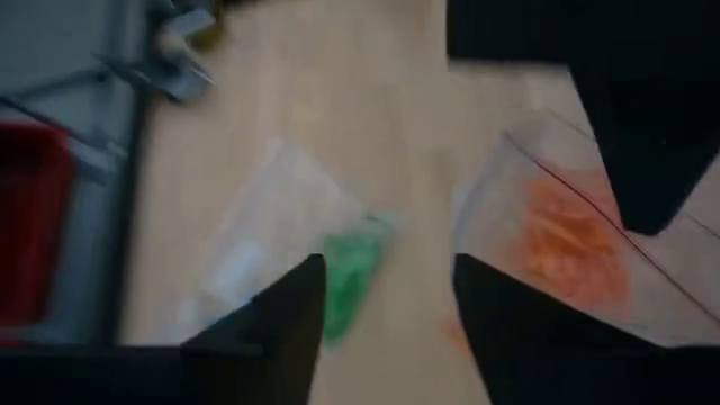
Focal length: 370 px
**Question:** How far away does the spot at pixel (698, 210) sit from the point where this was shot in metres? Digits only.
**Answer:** 0.303

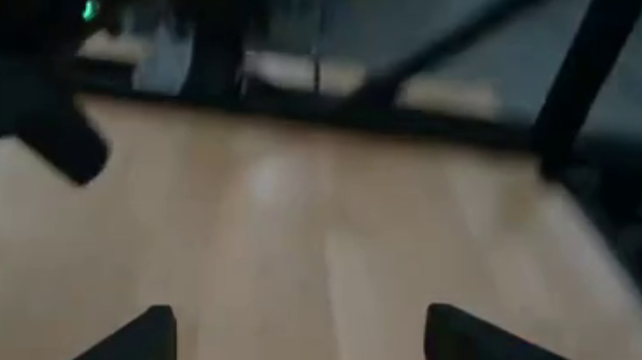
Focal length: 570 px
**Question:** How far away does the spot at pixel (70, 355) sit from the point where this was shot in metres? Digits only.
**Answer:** 0.300

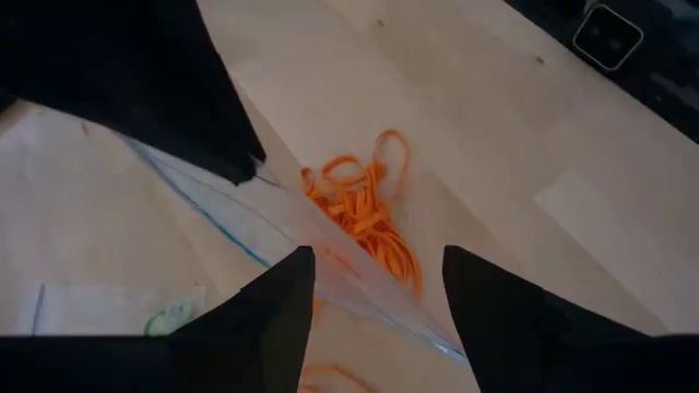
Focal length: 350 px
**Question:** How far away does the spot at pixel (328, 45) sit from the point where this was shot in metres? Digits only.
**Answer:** 0.363

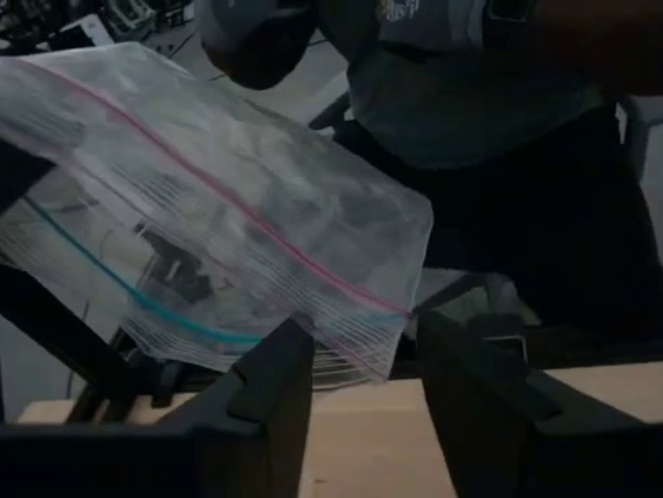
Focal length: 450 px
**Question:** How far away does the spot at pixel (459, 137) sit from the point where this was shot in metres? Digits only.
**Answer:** 0.706

